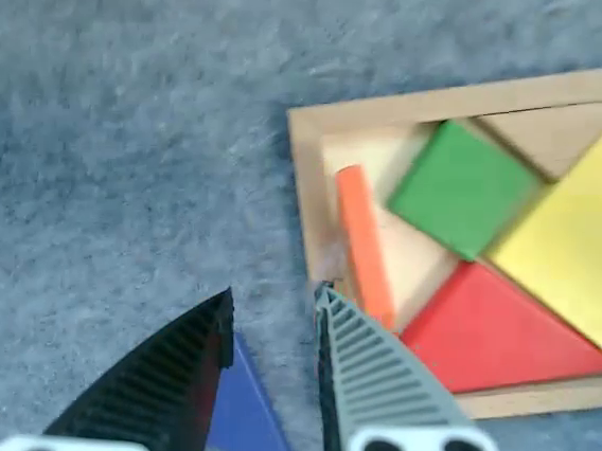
The direct distance between the square wooden tray located at 379,134 and the blue triangle located at 245,426 works out to 11.6 cm.
The direct distance between the red triangle located at 482,336 and the green square located at 464,187 works out to 5.4 cm.
The estimated width of the green square located at 464,187 is 3.6 cm.
